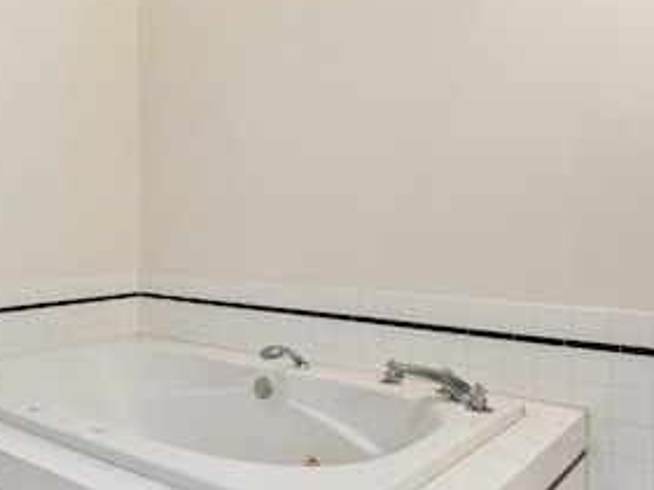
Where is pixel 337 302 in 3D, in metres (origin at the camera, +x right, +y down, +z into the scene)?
(0.02, 0.22, 2.84)

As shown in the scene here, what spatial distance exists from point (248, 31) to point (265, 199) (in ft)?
2.43

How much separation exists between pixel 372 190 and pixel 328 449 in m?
0.96

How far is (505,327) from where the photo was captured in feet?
8.27

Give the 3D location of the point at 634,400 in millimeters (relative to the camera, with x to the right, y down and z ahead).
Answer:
(859, 445, 2326)

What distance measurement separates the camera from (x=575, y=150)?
7.82 feet

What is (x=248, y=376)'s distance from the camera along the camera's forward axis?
2736 mm

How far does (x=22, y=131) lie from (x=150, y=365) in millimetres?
1162

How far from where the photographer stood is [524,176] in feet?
8.12

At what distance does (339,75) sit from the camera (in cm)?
280

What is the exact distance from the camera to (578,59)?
7.76 feet

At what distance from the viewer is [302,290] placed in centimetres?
292

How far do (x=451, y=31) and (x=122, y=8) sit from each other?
1.66 m

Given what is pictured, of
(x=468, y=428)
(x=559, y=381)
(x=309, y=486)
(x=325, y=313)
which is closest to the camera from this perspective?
(x=309, y=486)

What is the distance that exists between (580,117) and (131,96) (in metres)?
2.02

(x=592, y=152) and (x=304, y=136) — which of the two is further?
(x=304, y=136)

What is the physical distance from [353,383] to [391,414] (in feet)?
0.57

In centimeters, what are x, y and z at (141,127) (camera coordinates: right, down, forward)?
(-94, -60, 340)

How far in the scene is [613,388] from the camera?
2.35 m

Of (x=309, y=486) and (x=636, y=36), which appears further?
(x=636, y=36)

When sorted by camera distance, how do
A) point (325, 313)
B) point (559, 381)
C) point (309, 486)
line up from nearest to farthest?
point (309, 486)
point (559, 381)
point (325, 313)

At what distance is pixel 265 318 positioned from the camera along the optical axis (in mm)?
3026

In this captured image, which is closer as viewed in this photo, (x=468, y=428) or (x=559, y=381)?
(x=468, y=428)
